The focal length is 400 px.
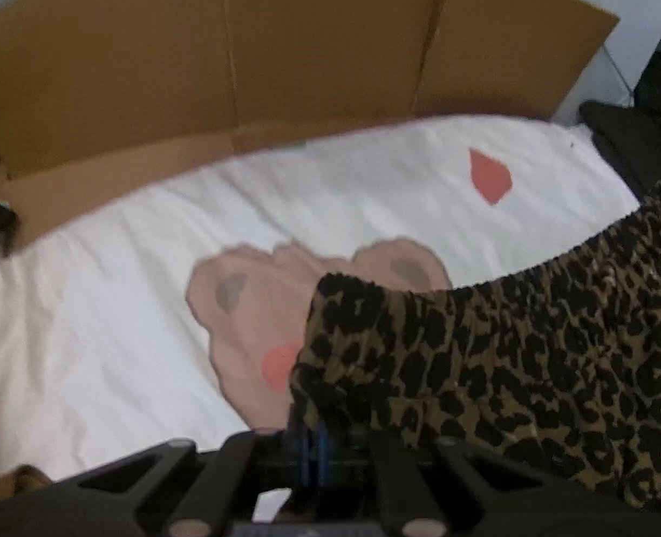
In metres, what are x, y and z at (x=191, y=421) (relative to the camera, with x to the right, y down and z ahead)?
(-0.088, 0.096, 0.228)

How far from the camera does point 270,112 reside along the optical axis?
0.418m

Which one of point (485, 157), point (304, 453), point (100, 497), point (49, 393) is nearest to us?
point (100, 497)

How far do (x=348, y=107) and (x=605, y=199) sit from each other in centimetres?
32.8

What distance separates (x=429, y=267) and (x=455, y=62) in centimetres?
25.5

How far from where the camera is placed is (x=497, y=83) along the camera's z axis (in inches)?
16.65

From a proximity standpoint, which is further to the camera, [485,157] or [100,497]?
[485,157]

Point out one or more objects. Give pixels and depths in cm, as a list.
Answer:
- white bedding (107, 284): 27.6 cm

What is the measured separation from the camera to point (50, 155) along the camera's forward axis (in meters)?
0.368

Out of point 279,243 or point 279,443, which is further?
point 279,243

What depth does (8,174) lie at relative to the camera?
360 millimetres

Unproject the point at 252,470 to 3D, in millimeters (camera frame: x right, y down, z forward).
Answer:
(-18, 47, 83)

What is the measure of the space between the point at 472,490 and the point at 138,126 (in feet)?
1.474

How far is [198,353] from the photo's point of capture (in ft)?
0.834

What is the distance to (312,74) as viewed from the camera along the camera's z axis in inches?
15.34

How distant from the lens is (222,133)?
16.51 inches

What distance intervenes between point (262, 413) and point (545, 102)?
52.1 centimetres

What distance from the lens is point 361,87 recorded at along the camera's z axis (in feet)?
1.358
